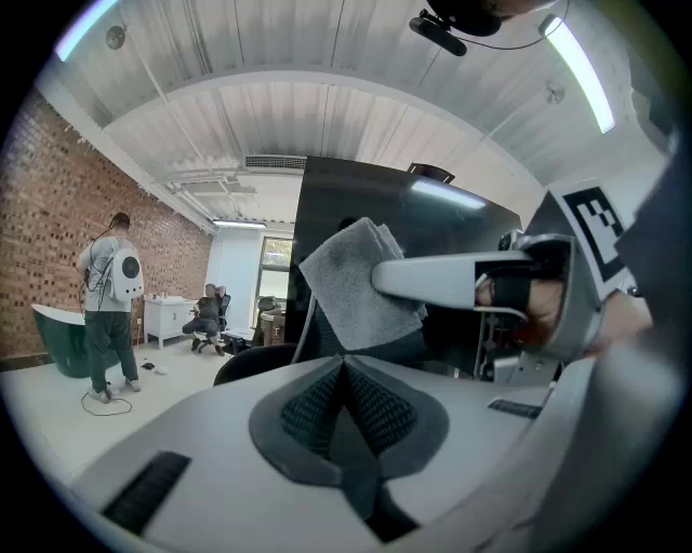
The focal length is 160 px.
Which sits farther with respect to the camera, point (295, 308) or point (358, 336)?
point (295, 308)

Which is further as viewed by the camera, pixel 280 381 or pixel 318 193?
pixel 318 193

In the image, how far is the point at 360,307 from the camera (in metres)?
0.13

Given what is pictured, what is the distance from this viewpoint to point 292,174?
1.72m

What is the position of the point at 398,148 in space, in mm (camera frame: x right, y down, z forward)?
(617, -1521, 1600)

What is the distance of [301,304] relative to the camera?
43.0 cm

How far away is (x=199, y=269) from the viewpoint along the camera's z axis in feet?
9.85

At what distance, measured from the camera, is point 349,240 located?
0.428 feet

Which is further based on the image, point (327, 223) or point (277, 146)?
point (277, 146)

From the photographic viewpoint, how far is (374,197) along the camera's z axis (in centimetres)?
53.0

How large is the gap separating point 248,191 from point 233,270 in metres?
2.04

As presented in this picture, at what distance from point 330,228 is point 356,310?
1.303 feet

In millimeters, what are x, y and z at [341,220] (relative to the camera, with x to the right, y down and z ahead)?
(-16, -174, 497)

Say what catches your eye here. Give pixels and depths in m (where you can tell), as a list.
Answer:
- cloth (351,286): 0.135 m
- person (108,313)

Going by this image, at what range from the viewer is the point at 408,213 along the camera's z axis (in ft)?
1.77

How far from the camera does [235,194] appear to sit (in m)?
2.26

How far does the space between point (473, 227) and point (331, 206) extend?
60.1 cm

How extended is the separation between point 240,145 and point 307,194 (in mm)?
2058
